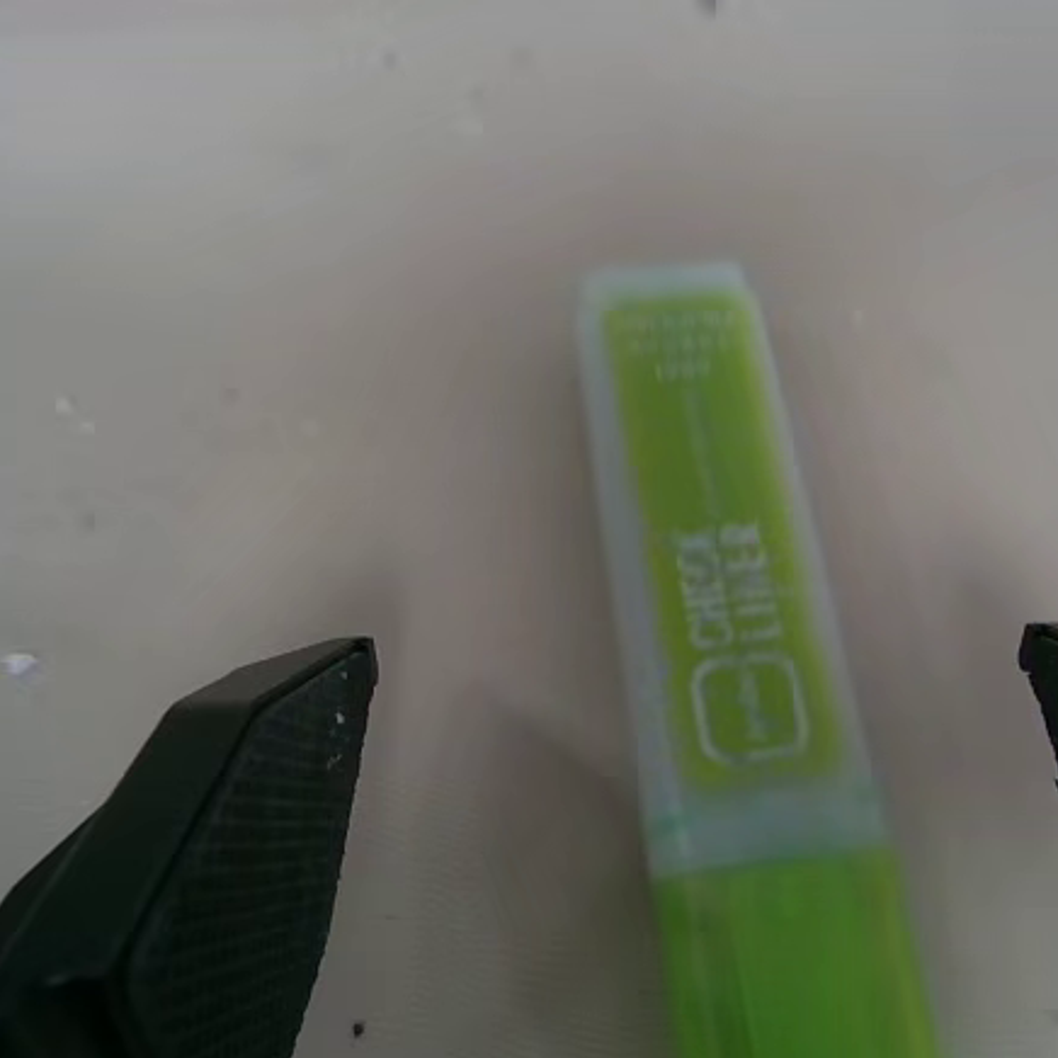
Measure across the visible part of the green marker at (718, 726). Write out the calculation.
True span ~ 2.5 cm
Opposite edges: (636, 738), (853, 707)
Apparent span = sqrt((853 - 636)**2 + (738 - 707)**2) = 219 px
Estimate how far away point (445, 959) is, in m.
0.110
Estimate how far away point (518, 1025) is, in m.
0.108
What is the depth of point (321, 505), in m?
0.138
